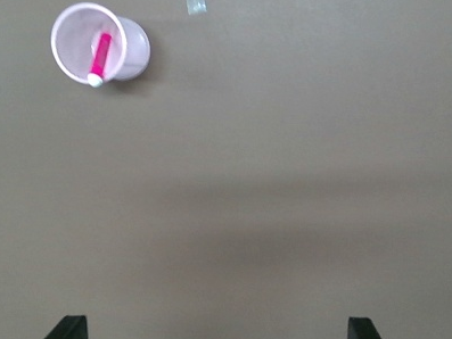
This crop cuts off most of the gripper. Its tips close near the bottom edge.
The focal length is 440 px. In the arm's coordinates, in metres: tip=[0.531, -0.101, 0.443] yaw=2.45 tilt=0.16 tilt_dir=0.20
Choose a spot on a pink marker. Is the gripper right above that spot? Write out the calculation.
Pink marker: at (96, 79)
Going straight down, the gripper lands at: (272, 137)
Offset right in the image ≈ -0.194 m
Offset up in the image ≈ 0.085 m
Image right, in the arm's axes = (cos(yaw), sin(yaw)) = (cos(2.45), sin(2.45)) = (-0.770, 0.638)
Image up, in the arm's axes = (-sin(yaw), cos(yaw)) = (-0.638, -0.770)
Move = offset right × image right + offset up × image up = -0.194 × (-0.770, 0.638) + 0.085 × (-0.638, -0.770) = (0.095, -0.189) m
Target = tip + move = (0.531, -0.101) + (0.095, -0.189) = (0.626, -0.290) m
Length of the move = √(0.095² + (-0.189)²) = 0.212 m
Lined up (within 0.02 m)? 0.212 ≥ 0.02, so no
